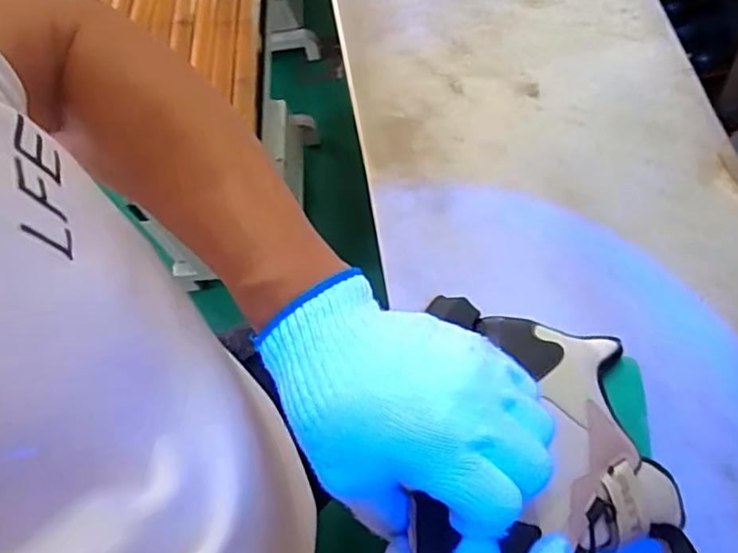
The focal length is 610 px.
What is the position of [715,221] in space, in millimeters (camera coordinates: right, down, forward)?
(264, -42, 441)

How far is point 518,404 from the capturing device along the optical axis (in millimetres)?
294

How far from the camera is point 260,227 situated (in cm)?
32.3

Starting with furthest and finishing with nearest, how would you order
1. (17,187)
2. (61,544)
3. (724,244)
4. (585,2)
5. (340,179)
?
(340,179) > (585,2) > (724,244) > (17,187) > (61,544)

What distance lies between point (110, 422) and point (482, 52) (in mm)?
452

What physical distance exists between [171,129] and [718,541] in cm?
39.8

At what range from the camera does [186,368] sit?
1.001 feet

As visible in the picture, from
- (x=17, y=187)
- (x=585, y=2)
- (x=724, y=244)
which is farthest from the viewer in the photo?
(x=585, y=2)

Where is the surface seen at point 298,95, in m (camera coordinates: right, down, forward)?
(-0.164, -0.432, 1.459)

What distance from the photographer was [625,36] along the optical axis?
1.739 feet

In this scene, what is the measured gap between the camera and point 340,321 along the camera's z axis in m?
0.310

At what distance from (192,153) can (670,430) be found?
0.341 metres

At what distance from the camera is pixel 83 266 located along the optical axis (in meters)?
0.255

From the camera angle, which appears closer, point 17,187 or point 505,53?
point 17,187

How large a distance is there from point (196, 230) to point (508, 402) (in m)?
0.185

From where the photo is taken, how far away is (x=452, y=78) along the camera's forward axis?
0.537 metres

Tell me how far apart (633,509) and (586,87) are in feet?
1.153

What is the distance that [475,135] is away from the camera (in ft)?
1.661

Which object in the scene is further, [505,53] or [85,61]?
[505,53]

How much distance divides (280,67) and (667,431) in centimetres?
134.0

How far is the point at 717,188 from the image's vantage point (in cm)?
45.2

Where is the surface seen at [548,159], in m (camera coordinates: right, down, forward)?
(0.148, -0.096, 0.487)

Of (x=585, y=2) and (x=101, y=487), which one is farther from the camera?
(x=585, y=2)
